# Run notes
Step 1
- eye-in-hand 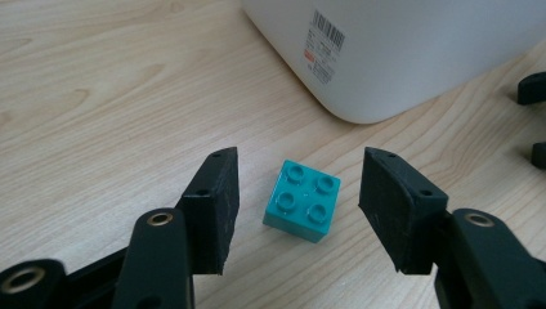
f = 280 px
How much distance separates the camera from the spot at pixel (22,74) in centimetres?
17.8 cm

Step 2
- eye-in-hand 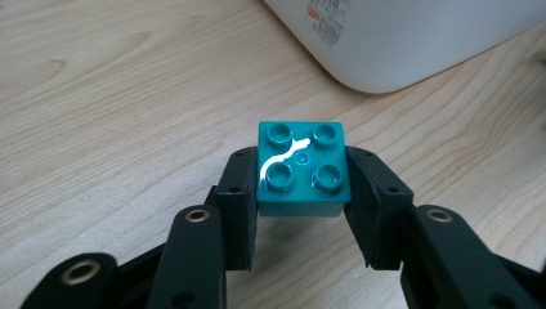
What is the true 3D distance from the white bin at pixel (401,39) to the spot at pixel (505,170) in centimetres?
9.8 cm

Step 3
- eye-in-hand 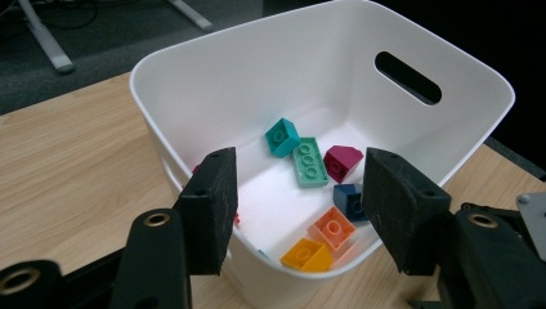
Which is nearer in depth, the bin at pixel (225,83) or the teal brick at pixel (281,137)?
the bin

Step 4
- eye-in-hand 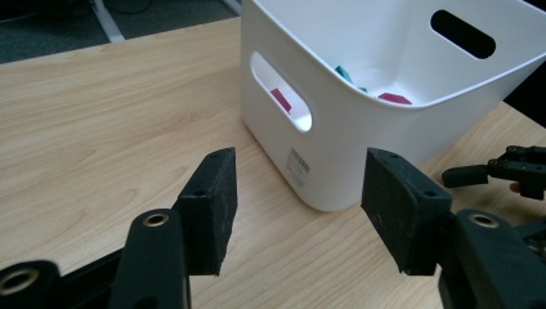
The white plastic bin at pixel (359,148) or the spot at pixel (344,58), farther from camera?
the spot at pixel (344,58)

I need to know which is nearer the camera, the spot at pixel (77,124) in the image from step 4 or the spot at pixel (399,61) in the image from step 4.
the spot at pixel (77,124) in the image from step 4

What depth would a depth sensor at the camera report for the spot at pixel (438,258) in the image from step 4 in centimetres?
7.2 cm

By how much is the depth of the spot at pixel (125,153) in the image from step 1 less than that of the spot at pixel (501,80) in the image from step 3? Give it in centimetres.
6.7 cm

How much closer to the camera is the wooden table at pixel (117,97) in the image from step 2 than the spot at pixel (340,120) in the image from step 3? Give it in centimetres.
22.5 cm

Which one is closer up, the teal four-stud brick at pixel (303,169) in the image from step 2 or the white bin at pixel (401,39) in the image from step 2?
the teal four-stud brick

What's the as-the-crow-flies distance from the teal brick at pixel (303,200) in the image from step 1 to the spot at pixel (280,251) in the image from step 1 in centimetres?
3.0 cm

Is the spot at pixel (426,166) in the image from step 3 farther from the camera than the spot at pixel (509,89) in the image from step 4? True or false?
true

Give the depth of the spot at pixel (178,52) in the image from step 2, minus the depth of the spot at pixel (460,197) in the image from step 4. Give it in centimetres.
-13.3 cm

